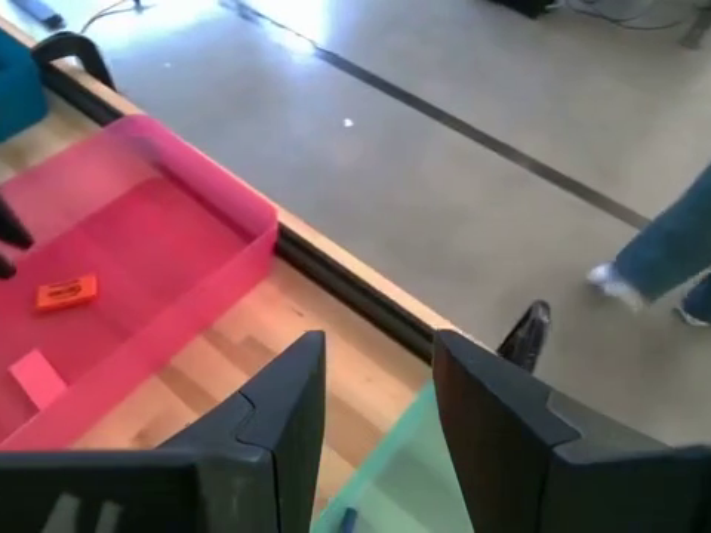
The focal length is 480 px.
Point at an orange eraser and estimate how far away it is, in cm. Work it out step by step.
Location: (62, 295)
Opposite edges: (36, 301), (96, 286)
Size in pixels = sqrt((96 - 36)**2 + (301 - 286)**2) = 62 px
Physical size ~ 4.8 cm
Distance = focal length * physical size / size in pixels = 480 * 4.8 / 62 = 37.2 cm
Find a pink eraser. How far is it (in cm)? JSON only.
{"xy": [33, 372], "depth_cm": 35.1}
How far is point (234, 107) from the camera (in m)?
1.922
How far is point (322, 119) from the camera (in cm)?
191.0
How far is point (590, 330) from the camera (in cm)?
143.9
